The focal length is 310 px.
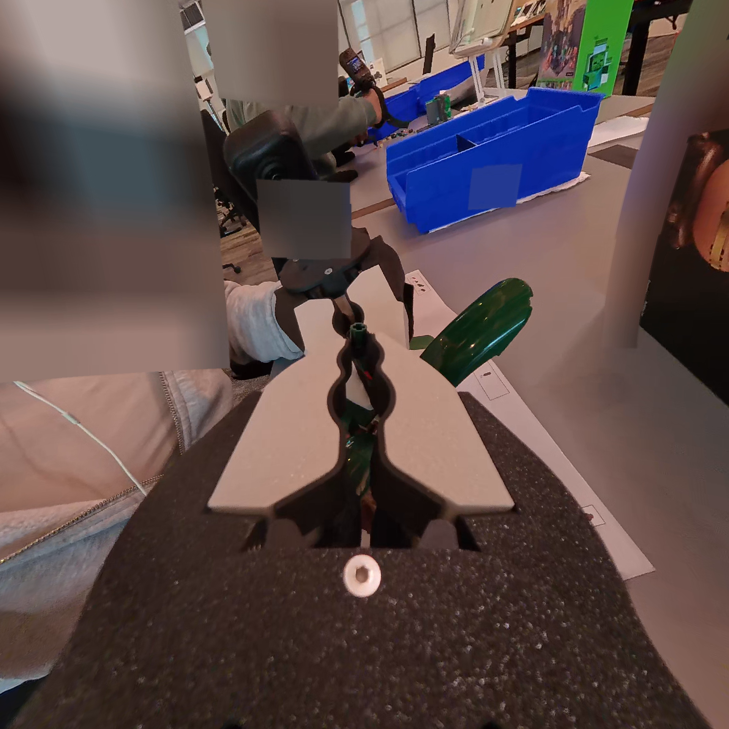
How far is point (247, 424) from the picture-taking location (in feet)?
0.269

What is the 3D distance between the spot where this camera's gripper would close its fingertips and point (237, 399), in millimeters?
302

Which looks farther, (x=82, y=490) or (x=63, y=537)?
(x=82, y=490)

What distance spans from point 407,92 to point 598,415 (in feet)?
5.206

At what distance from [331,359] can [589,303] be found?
313 millimetres

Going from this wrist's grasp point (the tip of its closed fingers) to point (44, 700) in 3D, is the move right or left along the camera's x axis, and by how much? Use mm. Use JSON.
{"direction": "left", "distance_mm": 41}

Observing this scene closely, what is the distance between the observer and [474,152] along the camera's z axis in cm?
44.3

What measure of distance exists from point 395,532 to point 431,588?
180 mm

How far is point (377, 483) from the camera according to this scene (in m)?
0.077

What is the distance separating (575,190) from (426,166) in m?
0.236

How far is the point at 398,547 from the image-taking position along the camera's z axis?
204 mm

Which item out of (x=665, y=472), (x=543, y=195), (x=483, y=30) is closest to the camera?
(x=665, y=472)

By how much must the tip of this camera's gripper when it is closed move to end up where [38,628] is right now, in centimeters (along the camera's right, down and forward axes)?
(-22.9, 19.7, 7.3)

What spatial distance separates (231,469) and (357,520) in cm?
17.7

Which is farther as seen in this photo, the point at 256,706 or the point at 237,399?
the point at 237,399

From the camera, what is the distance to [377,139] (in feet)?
4.030

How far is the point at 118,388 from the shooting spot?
279mm

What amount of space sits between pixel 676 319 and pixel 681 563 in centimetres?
16.7

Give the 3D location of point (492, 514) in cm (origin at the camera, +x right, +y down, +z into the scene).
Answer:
(2.6, 3.1, 6.3)

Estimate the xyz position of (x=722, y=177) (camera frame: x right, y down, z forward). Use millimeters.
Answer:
(200, -105, 171)

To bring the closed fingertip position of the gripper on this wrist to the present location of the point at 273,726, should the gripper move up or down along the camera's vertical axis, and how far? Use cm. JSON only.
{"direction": "down", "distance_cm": 5.3}

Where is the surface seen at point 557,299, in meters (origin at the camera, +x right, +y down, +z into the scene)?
(0.204, -0.068, 0.323)

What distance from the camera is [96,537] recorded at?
0.233 metres

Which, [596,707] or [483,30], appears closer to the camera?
[596,707]

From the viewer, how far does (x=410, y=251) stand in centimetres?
50.9

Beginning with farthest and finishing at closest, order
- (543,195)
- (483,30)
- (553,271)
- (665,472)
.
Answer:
(483,30), (543,195), (553,271), (665,472)

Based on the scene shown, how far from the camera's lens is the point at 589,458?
0.688ft
